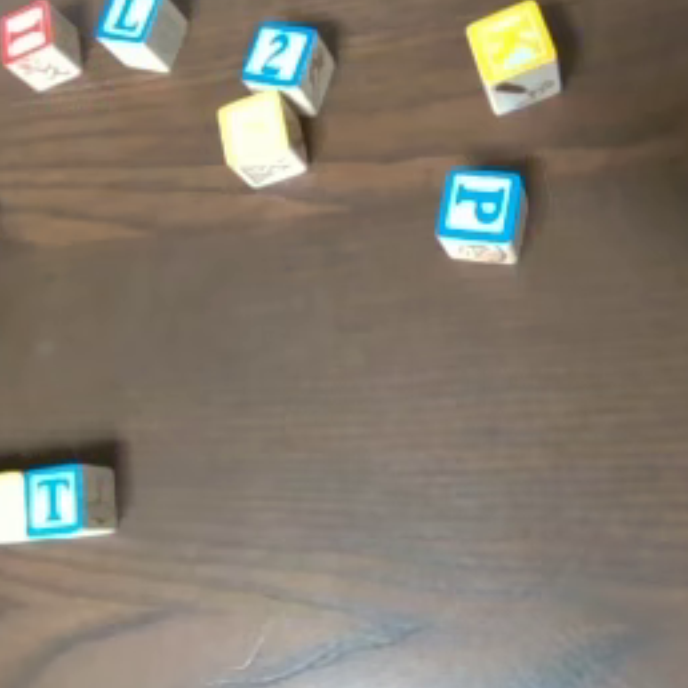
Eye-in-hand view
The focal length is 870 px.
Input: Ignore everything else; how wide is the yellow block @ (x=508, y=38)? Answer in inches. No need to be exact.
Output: 1
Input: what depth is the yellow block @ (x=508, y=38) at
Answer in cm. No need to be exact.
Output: 35
